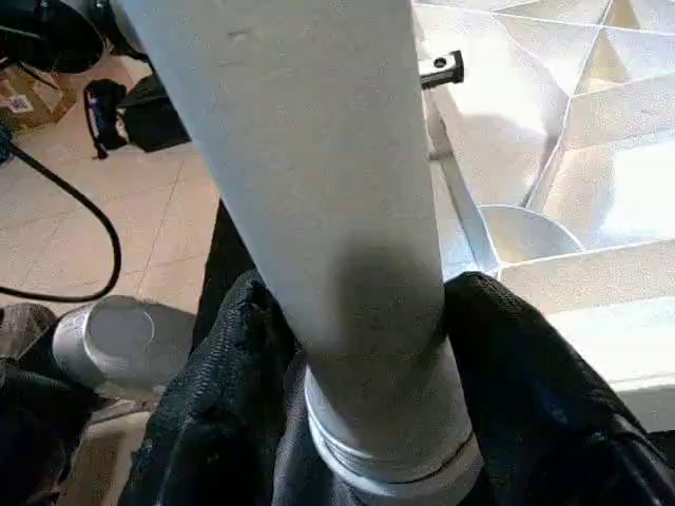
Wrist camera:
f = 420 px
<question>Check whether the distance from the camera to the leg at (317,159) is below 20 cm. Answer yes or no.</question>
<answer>yes</answer>
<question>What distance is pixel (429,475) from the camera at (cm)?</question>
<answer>11.3 cm</answer>
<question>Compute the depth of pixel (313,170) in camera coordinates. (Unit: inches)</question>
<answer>2.5 in</answer>
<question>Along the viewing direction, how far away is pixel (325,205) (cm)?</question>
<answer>6.7 cm</answer>
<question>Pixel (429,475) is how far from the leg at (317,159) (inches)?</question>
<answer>3.7 in</answer>
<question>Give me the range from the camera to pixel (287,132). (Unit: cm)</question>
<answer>5.9 cm</answer>
